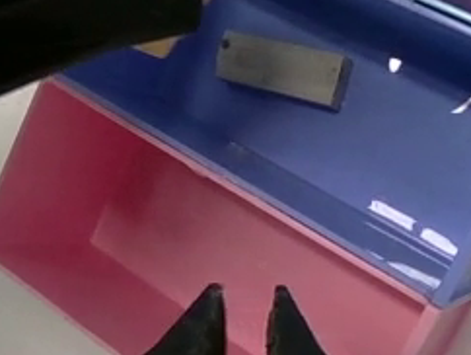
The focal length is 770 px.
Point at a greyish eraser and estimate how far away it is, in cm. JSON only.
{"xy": [283, 71], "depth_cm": 30.3}
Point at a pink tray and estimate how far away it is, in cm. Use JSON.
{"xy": [125, 227], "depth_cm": 34.4}
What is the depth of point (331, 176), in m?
0.30
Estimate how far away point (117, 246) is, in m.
0.35
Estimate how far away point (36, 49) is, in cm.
19.4
